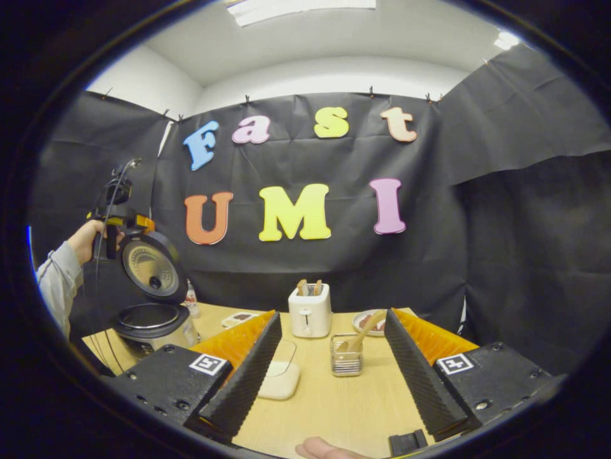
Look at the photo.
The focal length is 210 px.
The distance from the camera to the white lidded container @ (279,377) is 36 cm.
Between the white toaster @ (310,312) and the surface at (345,363), the more distant from the lens is the white toaster @ (310,312).
The white lidded container @ (279,377) and the white toaster @ (310,312) are 27 cm apart.
The range from the camera to the surface at (272,166) is 105 cm.
